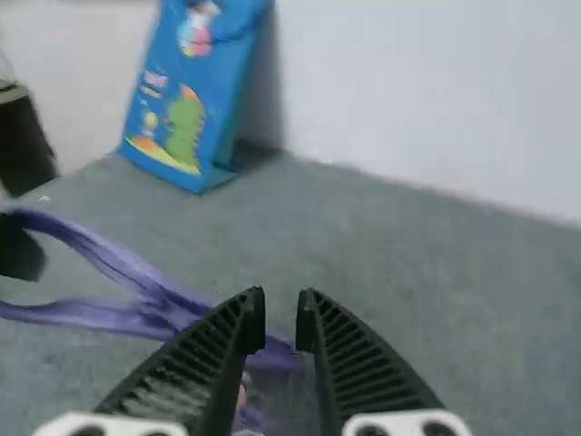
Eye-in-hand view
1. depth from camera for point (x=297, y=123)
56.9cm
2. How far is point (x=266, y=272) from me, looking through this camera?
40.3cm
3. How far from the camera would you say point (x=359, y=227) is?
44.4cm
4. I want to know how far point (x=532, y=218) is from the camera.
42.7cm
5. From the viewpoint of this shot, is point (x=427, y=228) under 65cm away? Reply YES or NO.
YES
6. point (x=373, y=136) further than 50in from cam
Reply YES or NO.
NO
